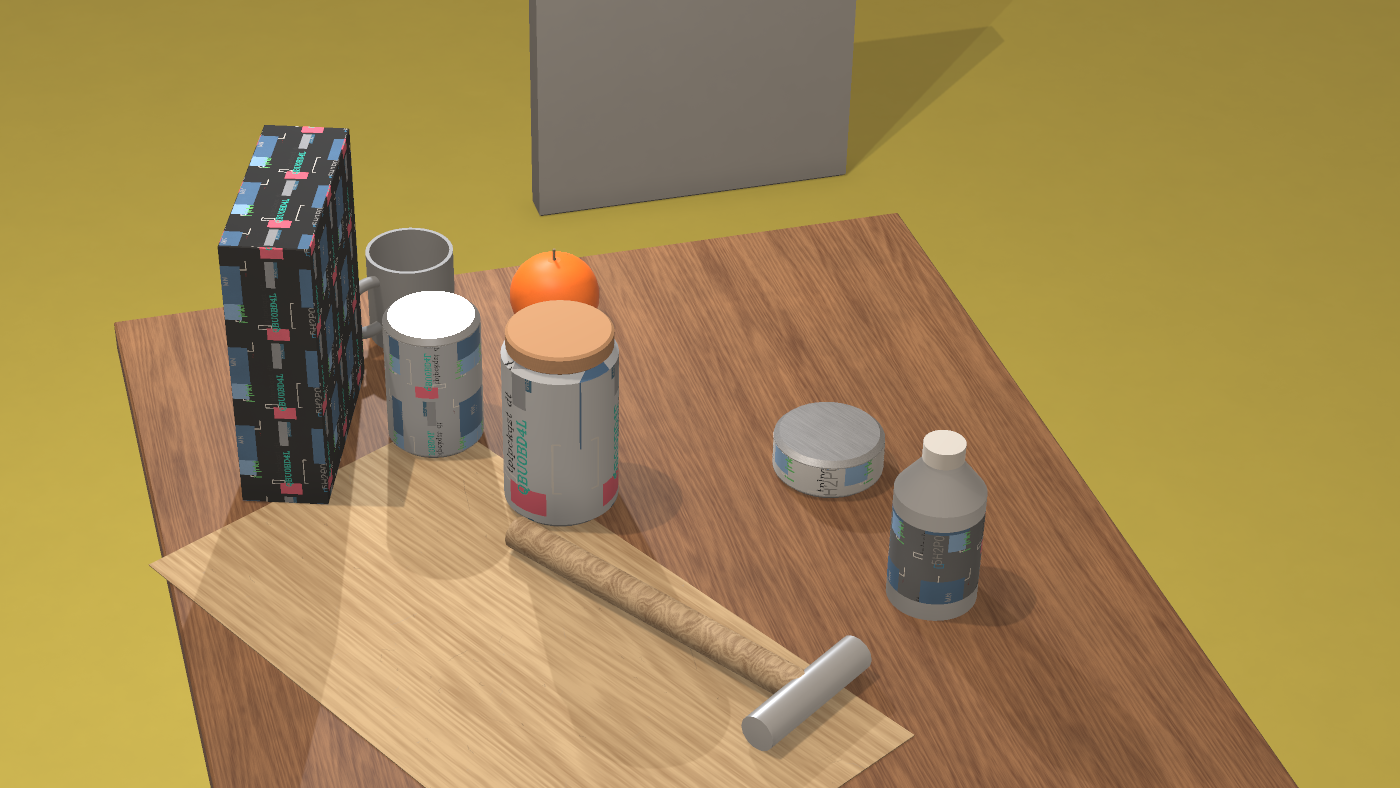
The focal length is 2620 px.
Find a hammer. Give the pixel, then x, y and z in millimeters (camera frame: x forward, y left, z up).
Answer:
(704,635), at (1809, -3, -167)

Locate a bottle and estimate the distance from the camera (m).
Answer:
[936,532], 1.818 m

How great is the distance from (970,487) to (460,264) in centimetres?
173.6

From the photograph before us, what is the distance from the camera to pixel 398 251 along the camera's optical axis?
7.042ft

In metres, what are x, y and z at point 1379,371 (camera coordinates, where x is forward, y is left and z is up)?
(3.301, -0.857, 0.028)

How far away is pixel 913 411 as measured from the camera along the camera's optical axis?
2.075m

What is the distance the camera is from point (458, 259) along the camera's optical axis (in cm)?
347.3

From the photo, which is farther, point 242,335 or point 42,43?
point 42,43

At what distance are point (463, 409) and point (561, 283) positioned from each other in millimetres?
169

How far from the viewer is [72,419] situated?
10.355ft

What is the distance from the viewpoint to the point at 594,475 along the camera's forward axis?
1919 mm

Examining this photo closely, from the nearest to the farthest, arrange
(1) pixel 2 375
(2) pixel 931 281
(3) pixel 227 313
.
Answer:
(3) pixel 227 313
(2) pixel 931 281
(1) pixel 2 375

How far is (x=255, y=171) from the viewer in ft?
6.288

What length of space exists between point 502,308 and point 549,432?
0.320 m

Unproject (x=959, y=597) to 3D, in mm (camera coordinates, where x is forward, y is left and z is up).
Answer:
(1857, -184, -144)

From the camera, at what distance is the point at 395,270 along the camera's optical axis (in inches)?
84.85

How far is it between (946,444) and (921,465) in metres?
0.024

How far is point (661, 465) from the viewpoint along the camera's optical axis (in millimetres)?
2009

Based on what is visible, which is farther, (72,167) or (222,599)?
(72,167)
